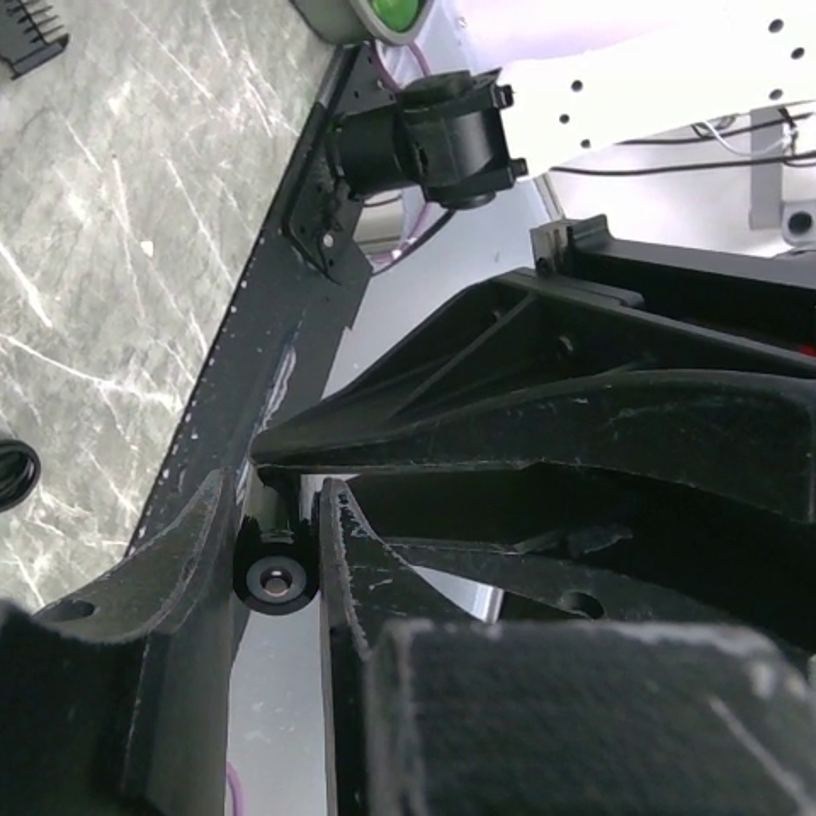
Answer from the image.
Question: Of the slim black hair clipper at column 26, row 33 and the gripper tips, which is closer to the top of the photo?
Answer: the slim black hair clipper at column 26, row 33

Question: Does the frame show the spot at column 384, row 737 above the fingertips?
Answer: no

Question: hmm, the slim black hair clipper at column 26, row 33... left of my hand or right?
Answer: left

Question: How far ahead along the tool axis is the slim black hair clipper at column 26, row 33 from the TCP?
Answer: 0.269 m

